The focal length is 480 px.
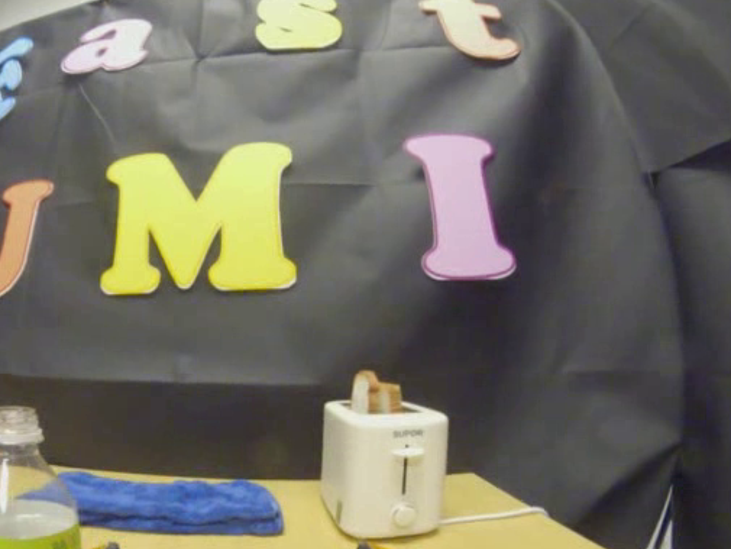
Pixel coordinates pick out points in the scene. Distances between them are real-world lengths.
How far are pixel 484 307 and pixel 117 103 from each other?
0.882 metres

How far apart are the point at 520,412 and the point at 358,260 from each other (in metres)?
0.400

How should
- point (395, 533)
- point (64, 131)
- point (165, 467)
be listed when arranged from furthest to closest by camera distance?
point (64, 131) → point (165, 467) → point (395, 533)

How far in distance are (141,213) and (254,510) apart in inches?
24.31

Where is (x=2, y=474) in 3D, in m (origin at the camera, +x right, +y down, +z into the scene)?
(-0.166, 0.102, 0.146)

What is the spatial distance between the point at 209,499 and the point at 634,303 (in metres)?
0.819

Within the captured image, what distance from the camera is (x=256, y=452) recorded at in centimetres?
69.0

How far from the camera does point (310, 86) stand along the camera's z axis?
0.903 metres

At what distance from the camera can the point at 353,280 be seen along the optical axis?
2.513ft

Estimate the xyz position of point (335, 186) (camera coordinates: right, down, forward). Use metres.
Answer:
(-0.048, -0.179, 0.818)

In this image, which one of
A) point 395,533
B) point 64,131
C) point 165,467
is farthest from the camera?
point 64,131

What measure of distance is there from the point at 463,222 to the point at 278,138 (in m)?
0.383

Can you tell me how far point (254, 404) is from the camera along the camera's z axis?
70.1cm

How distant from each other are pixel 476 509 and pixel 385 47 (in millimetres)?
1028

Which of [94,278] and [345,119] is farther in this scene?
[345,119]

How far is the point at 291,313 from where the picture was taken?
745 mm

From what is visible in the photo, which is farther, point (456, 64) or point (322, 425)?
point (456, 64)

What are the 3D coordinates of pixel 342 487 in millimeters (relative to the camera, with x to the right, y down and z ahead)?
(-17, 283, 497)

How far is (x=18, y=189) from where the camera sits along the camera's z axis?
780 mm

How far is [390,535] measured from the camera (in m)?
0.455

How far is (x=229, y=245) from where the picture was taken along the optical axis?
77.1 centimetres

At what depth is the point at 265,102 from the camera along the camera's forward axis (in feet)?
2.897
